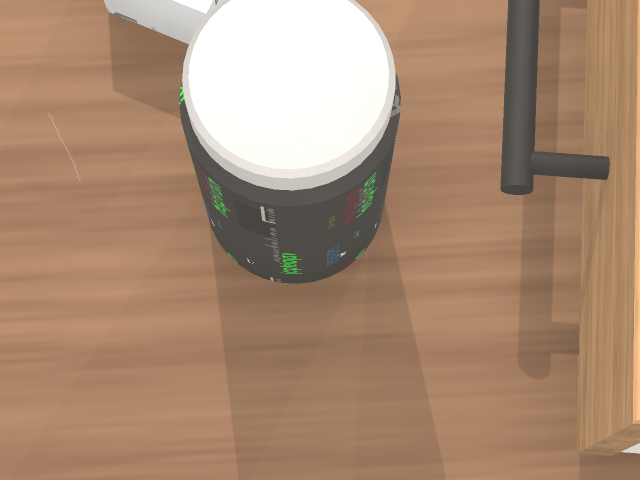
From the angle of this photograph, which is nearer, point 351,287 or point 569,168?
point 569,168

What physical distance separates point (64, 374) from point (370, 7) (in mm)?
183

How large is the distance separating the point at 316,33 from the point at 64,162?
0.510 ft

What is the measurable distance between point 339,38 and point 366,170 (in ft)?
0.128

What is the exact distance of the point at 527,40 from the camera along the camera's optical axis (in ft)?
1.438

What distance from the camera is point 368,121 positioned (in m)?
0.359

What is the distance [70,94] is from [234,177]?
144mm

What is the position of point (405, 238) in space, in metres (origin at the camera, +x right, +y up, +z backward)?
(0.032, 0.001, -0.478)

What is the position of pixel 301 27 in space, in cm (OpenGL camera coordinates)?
(-0.5, 6.1, -36.7)

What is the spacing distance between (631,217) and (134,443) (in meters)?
0.191

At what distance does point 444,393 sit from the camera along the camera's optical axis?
463 mm

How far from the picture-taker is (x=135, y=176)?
48.4 cm

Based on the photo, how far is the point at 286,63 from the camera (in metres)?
0.364

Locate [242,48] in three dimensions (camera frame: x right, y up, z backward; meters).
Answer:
(-0.022, 0.054, -0.365)

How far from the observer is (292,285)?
0.473 m

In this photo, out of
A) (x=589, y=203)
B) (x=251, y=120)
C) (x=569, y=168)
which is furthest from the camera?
(x=589, y=203)

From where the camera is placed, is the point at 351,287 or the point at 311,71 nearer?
the point at 311,71

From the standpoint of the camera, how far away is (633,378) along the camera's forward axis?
0.372 metres

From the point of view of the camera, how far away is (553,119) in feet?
1.609

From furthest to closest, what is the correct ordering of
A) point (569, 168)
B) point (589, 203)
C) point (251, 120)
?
1. point (589, 203)
2. point (569, 168)
3. point (251, 120)

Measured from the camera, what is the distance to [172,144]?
48.7 cm
